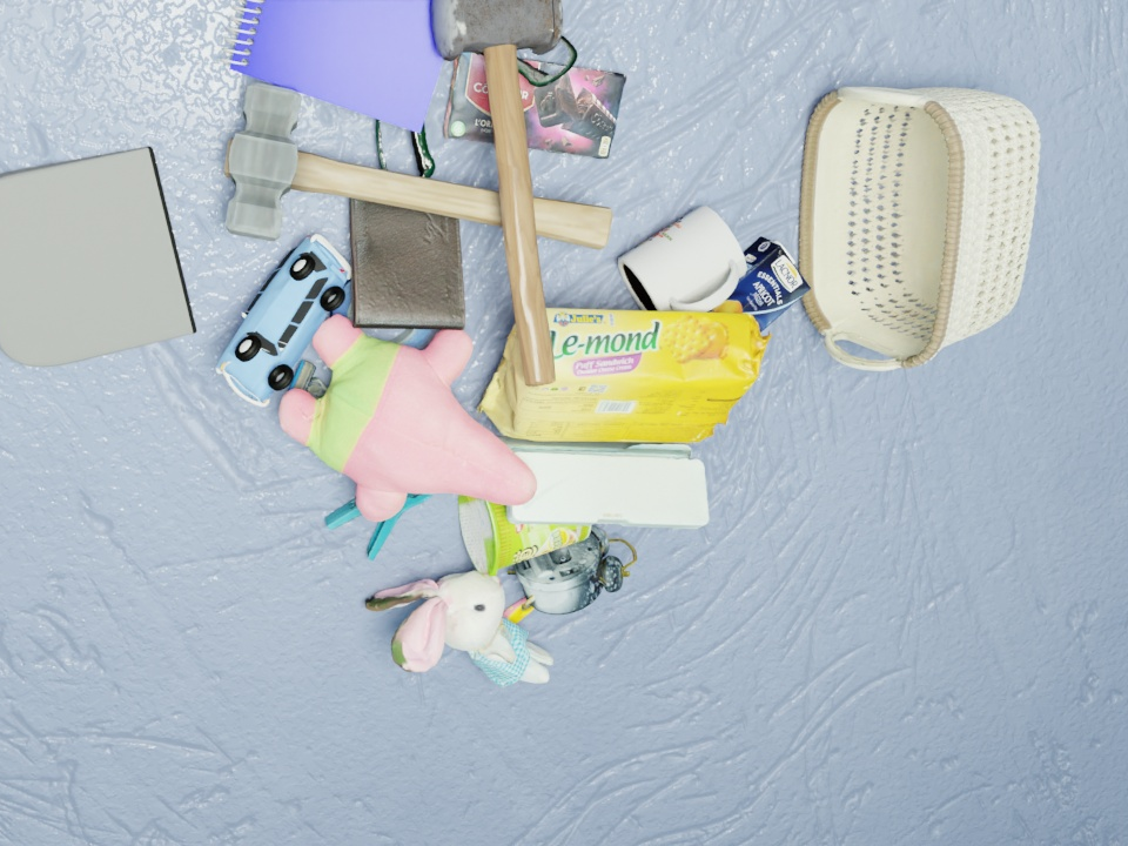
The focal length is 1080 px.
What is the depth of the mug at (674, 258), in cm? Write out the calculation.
Edge pixels: (637, 301), (736, 237)
Physical span parallel to the image plane: about 10.6 cm
Span in pixels = sqrt((736 - 637)^2 + (301 - 237)^2) = 118 px
Distance from the camera = focal length * physical span / span in pixels = 1080 * 10.6 / 118 = 97.0 cm
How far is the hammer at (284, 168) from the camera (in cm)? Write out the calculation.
Edge pixels: (244, 116), (609, 238)
Physical span parallel to the image plane: about 31.9 cm
Span in pixels = sqrt((609 - 244)^2 + (238 - 116)^2) = 385 px
Distance from the camera = focal length * physical span / span in pixels = 1080 * 31.9 / 385 = 89.5 cm
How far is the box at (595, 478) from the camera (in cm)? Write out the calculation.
Edge pixels: (507, 510), (709, 516)
Physical span parallel to the image plane: about 19.2 cm
Span in pixels = sqrt((709 - 507)^2 + (516 - 510)^2) = 202 px
Distance from the camera = focal length * physical span / span in pixels = 1080 * 19.2 / 202 = 102.7 cm
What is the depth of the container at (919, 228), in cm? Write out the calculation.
Edge pixels: (915, 88), (915, 366)
Physical span parallel to the image plane: about 24.8 cm
Span in pixels = 366 - 88 = 278 px
Distance from the camera = focal length * physical span / span in pixels = 1080 * 24.8 / 278 = 96.3 cm
